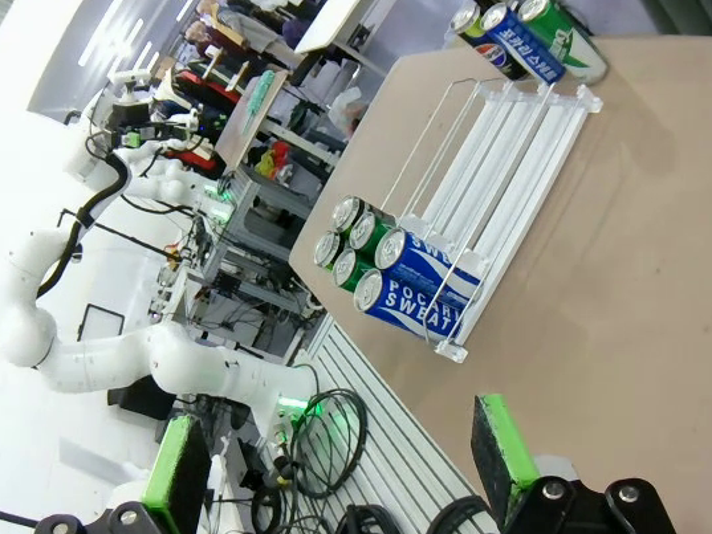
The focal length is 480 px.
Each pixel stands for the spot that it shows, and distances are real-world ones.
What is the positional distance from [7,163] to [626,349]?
402.9cm

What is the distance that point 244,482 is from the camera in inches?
45.18

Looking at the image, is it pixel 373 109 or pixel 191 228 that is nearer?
pixel 373 109

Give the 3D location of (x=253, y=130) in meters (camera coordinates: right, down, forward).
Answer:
(-0.487, -0.656, 2.206)

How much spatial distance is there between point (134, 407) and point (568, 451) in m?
3.096

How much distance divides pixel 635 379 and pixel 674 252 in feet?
0.420

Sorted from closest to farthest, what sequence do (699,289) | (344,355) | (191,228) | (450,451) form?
(699,289), (450,451), (344,355), (191,228)

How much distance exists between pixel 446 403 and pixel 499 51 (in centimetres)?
50.8

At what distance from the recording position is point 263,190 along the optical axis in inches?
108.22

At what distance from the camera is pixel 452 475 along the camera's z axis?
27.30 inches

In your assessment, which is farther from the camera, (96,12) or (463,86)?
(96,12)

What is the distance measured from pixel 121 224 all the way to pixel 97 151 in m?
2.468

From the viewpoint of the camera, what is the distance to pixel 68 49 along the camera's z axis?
3.588m

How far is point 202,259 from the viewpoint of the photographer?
9.703 feet

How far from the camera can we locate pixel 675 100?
43.7 cm

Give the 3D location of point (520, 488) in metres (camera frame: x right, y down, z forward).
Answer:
(0.038, 0.051, 0.098)

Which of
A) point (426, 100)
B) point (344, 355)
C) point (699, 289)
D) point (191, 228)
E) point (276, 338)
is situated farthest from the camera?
point (276, 338)

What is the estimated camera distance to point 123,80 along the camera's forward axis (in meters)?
0.780

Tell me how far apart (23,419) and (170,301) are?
1.143 metres

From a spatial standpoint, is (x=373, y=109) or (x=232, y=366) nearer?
(x=232, y=366)

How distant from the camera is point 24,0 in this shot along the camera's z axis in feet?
10.316

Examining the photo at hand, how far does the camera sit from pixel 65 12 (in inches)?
132.65

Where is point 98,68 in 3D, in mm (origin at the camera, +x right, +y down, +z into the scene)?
(-2432, -1909, 3841)
